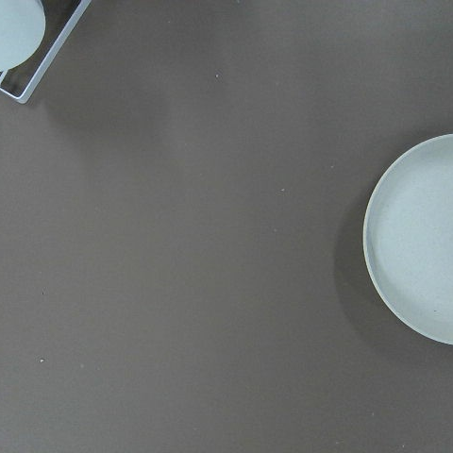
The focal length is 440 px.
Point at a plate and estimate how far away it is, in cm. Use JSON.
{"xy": [425, 226], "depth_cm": 43.0}
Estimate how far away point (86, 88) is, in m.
0.420
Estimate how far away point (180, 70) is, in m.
0.425
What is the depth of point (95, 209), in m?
0.416
